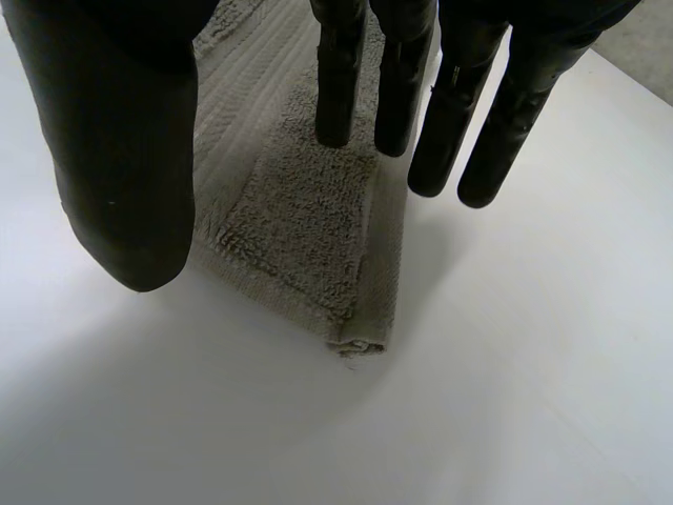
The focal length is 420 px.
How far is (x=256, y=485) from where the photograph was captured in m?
0.195

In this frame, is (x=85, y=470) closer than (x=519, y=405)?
Yes

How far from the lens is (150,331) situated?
0.215 metres

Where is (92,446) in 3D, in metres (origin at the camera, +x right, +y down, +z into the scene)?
(-0.107, 0.088, 0.183)

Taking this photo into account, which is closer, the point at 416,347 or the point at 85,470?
the point at 85,470

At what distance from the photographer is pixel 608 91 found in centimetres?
47.3

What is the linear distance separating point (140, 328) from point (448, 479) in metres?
0.186

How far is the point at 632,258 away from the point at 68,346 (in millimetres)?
402

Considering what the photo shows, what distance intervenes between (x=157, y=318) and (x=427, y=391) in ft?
0.521

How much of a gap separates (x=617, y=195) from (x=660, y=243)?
0.054 metres

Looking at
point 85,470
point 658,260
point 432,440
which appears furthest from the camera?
point 658,260

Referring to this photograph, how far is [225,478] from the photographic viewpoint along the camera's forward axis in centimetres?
19.2

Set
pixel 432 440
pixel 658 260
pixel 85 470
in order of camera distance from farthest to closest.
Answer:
pixel 658 260 → pixel 432 440 → pixel 85 470

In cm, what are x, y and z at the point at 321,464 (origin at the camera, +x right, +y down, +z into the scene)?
(-0.6, 11.1, 21.2)

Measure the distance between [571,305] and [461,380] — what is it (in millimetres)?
115

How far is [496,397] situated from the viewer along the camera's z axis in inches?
10.14

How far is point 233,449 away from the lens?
20.0 centimetres

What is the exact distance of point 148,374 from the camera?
0.206 metres

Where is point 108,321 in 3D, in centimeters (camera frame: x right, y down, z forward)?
(-11.5, 3.7, 21.2)

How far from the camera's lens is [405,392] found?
24.2 centimetres

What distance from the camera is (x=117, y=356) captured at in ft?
0.671

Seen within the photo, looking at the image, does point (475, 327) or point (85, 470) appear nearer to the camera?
point (85, 470)

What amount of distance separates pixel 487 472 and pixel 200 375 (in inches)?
6.74
